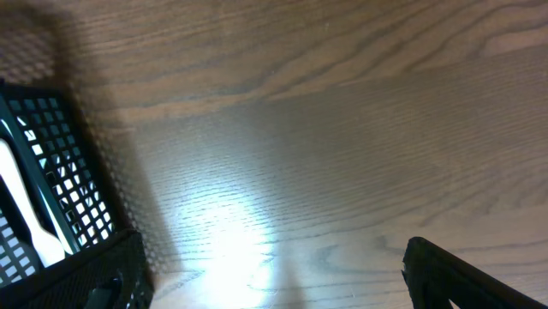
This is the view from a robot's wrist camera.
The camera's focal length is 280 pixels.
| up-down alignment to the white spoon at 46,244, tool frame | down by 14.8 centimeters |
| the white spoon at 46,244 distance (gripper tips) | 33.4 centimeters |
